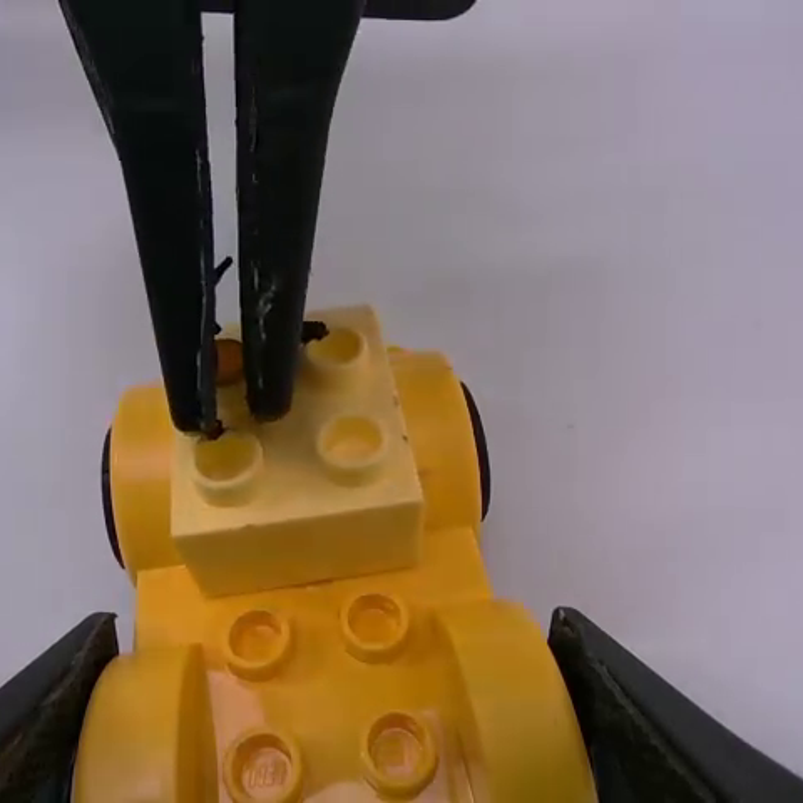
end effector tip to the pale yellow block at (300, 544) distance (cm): 2.0
